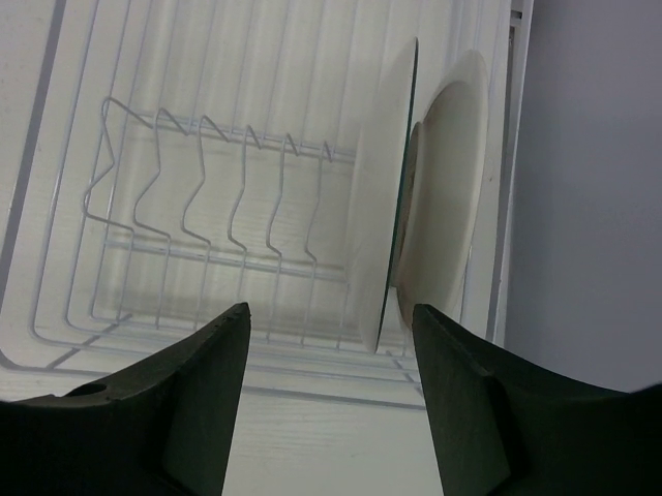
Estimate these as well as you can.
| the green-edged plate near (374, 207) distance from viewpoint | 7.2 inches |
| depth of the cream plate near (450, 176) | 7.0 inches |
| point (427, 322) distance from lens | 5.0 inches |
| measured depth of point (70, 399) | 2.6 inches |
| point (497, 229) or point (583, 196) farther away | point (497, 229) |
